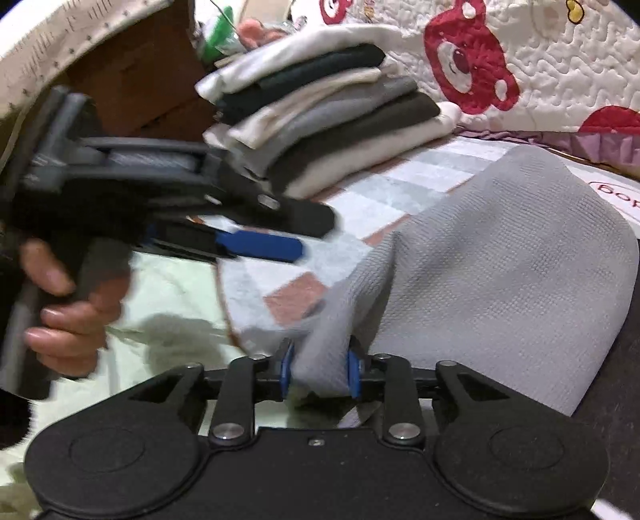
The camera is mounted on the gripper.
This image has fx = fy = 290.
Q: Estimate how far from the lens pixel x=105, y=122 is. Measure in inches. A rough figure will do. Just the number.
A: 22
Q: What's the distance from my viewpoint to pixel x=117, y=126? Measure in inches. A rough figure will do. Just the number.
A: 23
Q: I'd like to know which is nearer the camera: pixel x=322, y=288 or pixel x=160, y=191.
A: pixel x=160, y=191
Q: What distance separates pixel x=349, y=161 from pixel x=462, y=107? Measure in inches. A rough figure will do. Just the number.
A: 12
